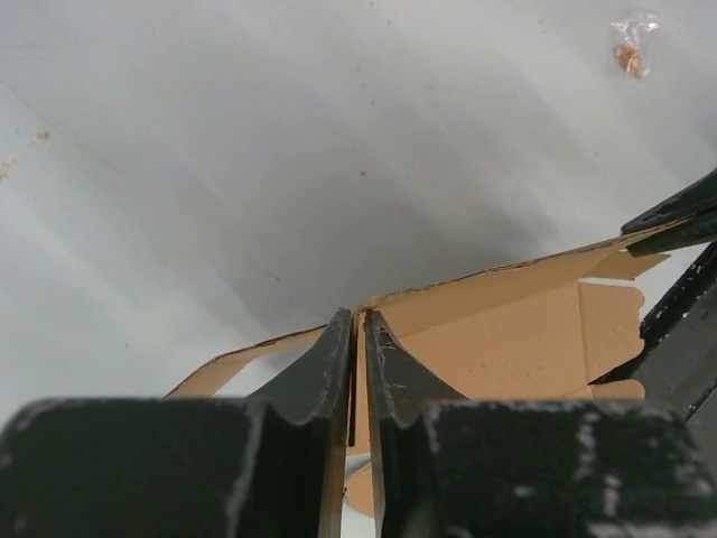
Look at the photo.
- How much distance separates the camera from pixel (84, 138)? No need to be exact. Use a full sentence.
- Pixel (84, 138) has a depth from the camera of 32 centimeters.
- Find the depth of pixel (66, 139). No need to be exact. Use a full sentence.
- The distance from the camera to pixel (66, 139) is 32 centimeters.
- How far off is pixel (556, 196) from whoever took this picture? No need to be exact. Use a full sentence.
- The depth of pixel (556, 196) is 37 centimeters.
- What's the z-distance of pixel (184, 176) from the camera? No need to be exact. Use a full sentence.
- The depth of pixel (184, 176) is 33 centimeters.
